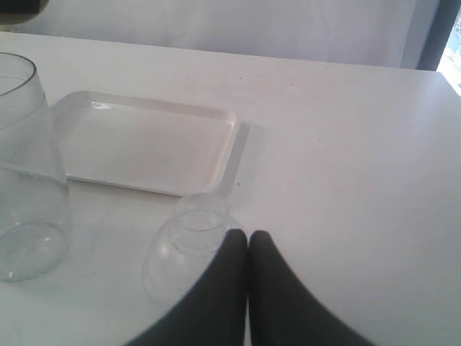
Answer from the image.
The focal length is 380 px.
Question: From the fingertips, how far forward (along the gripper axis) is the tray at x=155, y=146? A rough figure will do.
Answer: around 34 cm

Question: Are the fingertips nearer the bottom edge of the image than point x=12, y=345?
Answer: no

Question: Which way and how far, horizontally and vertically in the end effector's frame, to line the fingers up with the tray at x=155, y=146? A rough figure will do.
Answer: 10 cm to the left / 6 cm down

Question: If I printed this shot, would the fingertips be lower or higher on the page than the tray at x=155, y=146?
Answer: lower

